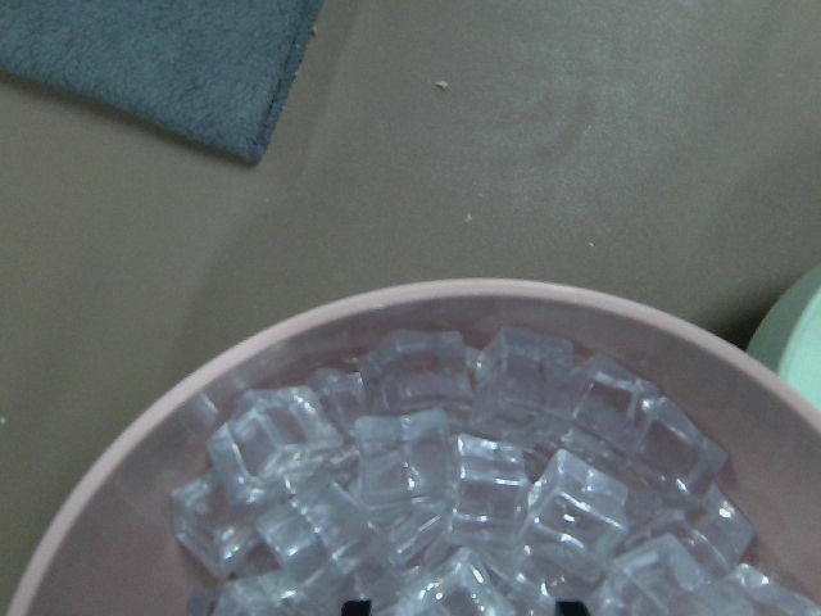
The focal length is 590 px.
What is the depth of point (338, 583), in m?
0.15
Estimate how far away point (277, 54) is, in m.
0.21
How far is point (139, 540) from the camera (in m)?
0.14
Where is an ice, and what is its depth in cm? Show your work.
Pixel: (277, 436)
Endpoints: (217, 471), (319, 410)
Span in pixels = sqrt((319 - 217)**2 + (471 - 410)**2) = 119 px
Actual span ~ 3.0 cm
Distance from the camera = focal length * actual span / span in pixels = 590 * 3.0 / 119 = 14.9 cm
